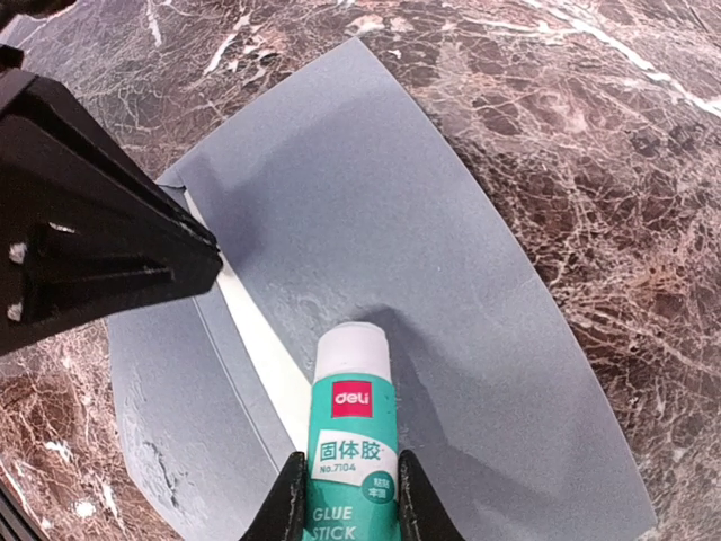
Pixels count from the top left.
Which is farther from the spot the photo was taken from, point (457, 88) or the glue stick seen at (352, 422)?
Answer:
Point (457, 88)
Could you check which is nearer to the camera, point (250, 325) or point (559, 193)?
Answer:
Point (559, 193)
Taking depth into account, what's the distance between point (559, 193) and the glue stick seen at (352, 422), in inches?
Answer:
Roughly 3.8 inches
If you measured from the camera, would point (619, 229) or point (78, 168) be closer?
Answer:
Point (78, 168)
